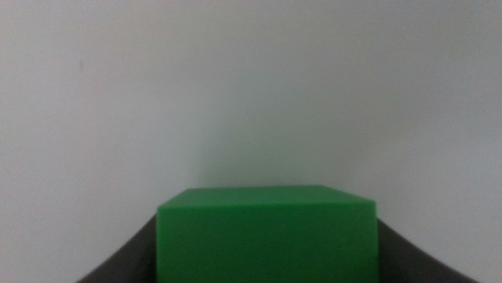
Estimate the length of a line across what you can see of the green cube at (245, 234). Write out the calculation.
Actual size ≈ 5.5 cm
Endpoints: (157, 234), (376, 234)
Size in the image = 376 − 157 = 219 px
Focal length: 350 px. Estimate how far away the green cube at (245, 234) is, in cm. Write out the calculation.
Distance from the camera = focal length × actual size ÷ size in the image = 350 × 5.5 ÷ 219 = 8.8 cm
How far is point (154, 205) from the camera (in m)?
0.140
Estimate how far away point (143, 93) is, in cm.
13.9
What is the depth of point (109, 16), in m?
0.137
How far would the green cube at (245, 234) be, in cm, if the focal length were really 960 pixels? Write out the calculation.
Distance from the camera = focal length × actual size ÷ size in the image = 960 × 5.5 ÷ 219 = 24.1 cm
